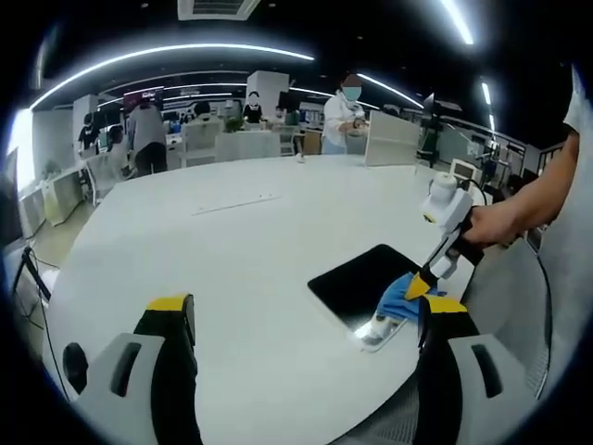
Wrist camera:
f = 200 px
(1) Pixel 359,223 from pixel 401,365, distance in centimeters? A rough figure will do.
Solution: 46
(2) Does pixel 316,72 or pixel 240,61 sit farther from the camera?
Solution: pixel 316,72
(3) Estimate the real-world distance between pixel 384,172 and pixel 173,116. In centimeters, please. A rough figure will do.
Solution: 485
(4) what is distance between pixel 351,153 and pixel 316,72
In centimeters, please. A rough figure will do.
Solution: 391
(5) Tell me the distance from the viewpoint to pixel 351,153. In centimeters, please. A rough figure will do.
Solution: 160
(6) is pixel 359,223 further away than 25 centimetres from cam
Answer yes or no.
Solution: yes
